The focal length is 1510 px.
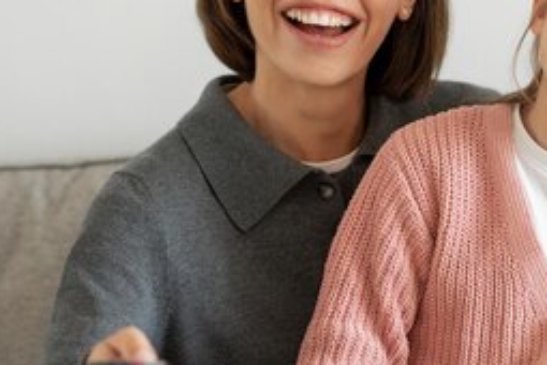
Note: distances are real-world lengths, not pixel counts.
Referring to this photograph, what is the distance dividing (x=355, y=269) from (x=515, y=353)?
0.20 meters

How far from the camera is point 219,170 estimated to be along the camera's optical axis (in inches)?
69.3

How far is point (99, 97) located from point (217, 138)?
56 cm

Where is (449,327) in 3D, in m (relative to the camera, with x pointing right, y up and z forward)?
(0.19, -0.16, 1.63)

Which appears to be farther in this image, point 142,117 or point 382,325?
point 142,117

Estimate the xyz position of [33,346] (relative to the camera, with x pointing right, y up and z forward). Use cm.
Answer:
(-32, -22, 202)

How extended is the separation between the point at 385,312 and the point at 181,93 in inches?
29.7

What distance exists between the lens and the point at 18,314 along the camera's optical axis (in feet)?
6.65

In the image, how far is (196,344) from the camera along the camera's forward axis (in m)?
1.74

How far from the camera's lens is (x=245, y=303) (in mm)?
1742

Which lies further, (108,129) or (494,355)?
(108,129)

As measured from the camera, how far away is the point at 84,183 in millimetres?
2089

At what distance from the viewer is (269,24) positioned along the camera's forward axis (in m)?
1.76

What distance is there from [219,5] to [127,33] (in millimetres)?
423

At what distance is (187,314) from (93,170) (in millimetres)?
454

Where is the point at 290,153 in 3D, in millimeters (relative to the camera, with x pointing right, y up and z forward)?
(21, 35, 1845)

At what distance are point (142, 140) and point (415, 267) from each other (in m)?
0.76

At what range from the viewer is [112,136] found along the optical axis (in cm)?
230

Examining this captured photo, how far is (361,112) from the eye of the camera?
190 cm

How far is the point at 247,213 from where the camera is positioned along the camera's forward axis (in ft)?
5.73

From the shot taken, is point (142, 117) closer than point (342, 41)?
No
